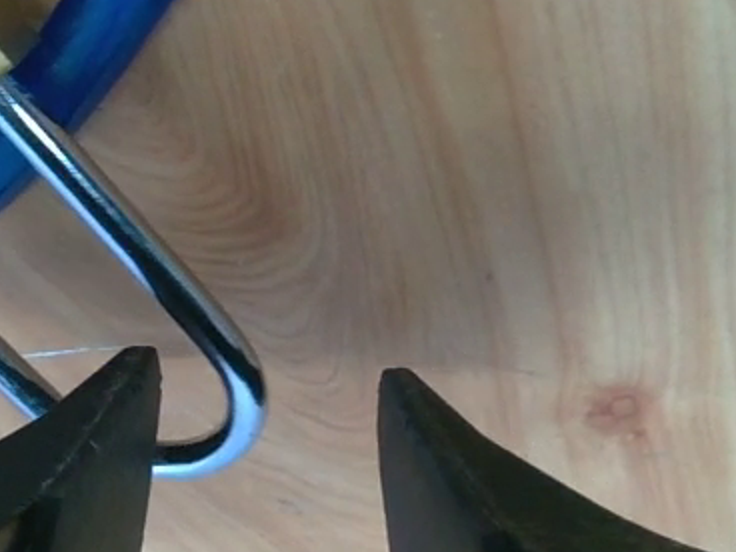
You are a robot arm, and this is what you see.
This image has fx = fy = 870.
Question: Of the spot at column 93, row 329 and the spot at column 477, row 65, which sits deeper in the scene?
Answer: spot at column 93, row 329

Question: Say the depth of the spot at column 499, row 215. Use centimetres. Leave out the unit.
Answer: 13.5

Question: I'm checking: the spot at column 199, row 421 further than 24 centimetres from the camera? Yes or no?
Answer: no

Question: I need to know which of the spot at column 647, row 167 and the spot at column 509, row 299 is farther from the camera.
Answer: spot at column 509, row 299

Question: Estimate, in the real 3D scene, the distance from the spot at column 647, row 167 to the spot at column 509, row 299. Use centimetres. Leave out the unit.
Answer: 3.2

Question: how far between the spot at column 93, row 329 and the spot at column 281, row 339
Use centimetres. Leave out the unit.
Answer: 3.6

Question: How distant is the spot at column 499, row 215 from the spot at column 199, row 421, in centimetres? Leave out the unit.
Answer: 8.0

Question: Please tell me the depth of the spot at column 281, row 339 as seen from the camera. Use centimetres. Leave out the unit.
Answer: 15.8

